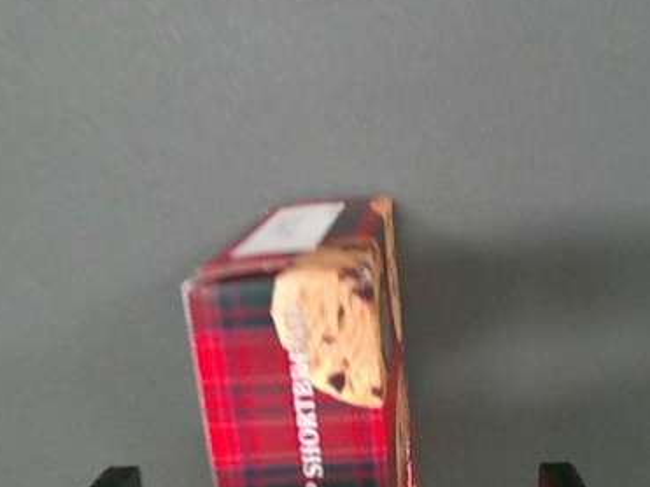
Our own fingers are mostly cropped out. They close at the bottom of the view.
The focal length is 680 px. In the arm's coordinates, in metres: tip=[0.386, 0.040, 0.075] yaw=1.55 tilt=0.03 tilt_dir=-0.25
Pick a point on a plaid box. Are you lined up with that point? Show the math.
Plaid box: at (319, 433)
Going straight down, the gripper lands at: (335, 466)
Error right in the image ~ -0.002 m
Error up in the image ~ 0.016 m
Image right, in the arm's axes = (cos(yaw), sin(yaw)) = (cos(1.55), sin(1.55)) = (0.021, 1.000)
Image up, in the arm's axes = (-sin(yaw), cos(yaw)) = (-1.000, 0.021)
Move = error right * image right + error up * image up = -0.002 * (0.021, 1.000) + 0.016 * (-1.000, 0.021) = (-0.016, -0.002) m
Goal = tip + move = (0.386, 0.040) + (-0.016, -0.002) = (0.370, 0.038) m
Length of the move = sqrt((-0.016)**2 + (-0.002)**2) = 0.016 m
Lined up (within 0.02 m)? 0.016 < 0.02, so yes
